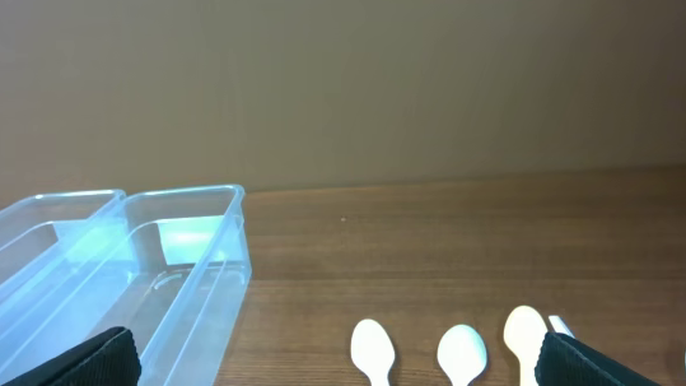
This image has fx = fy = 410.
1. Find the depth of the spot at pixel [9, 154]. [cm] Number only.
66.4
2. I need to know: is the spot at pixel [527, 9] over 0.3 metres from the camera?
yes
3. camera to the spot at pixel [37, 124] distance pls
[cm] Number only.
63.5
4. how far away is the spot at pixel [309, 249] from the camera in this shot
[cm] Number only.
48.2
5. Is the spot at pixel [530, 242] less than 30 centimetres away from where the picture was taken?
no
